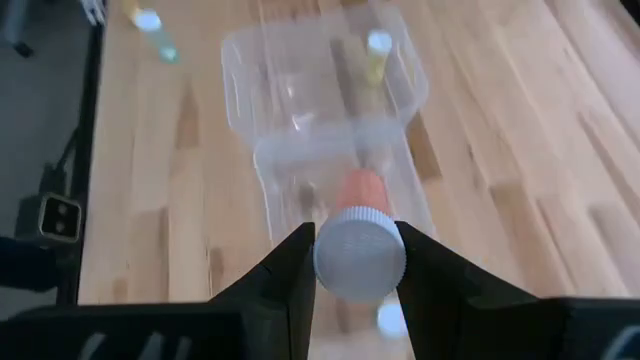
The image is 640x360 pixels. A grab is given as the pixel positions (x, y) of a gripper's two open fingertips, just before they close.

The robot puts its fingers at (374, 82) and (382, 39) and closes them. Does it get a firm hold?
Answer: Yes

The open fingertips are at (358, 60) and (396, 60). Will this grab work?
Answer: Yes

